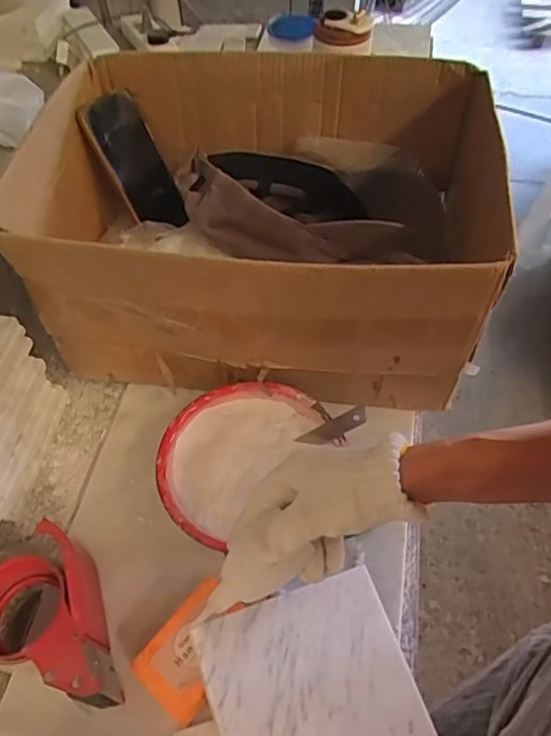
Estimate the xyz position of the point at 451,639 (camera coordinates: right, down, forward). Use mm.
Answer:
(370, 570, 1182)

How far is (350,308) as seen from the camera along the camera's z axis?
1.546 ft

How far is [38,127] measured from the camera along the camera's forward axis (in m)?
0.548

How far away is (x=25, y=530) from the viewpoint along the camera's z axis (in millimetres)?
530

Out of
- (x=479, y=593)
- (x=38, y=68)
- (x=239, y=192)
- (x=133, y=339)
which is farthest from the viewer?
(x=479, y=593)

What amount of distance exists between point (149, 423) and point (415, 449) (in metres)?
0.314

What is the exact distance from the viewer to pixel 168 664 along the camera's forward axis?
0.422 m

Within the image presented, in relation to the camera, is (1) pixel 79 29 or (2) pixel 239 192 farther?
(1) pixel 79 29

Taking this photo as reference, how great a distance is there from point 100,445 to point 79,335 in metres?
0.119

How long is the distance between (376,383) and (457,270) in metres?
0.161

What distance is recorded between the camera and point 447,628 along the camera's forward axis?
1.193 m

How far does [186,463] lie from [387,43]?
35.66 inches

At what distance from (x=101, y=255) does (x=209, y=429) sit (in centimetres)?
18.7

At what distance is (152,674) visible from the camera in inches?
16.49

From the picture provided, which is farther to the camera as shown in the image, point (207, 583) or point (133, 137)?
point (133, 137)

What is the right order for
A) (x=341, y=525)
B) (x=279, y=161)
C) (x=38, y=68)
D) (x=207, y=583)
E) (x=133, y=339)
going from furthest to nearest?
1. (x=38, y=68)
2. (x=279, y=161)
3. (x=133, y=339)
4. (x=207, y=583)
5. (x=341, y=525)

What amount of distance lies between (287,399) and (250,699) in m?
0.264

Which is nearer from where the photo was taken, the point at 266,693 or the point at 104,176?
the point at 266,693

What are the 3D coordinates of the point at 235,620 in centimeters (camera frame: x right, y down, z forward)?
(-3.0, 18.6, 41.0)

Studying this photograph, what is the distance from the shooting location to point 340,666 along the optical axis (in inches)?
16.30

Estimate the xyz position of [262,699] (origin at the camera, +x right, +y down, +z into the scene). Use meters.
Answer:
(-0.009, 0.230, 0.383)

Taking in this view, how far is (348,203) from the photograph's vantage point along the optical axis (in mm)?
688

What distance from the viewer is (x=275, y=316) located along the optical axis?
0.486 meters
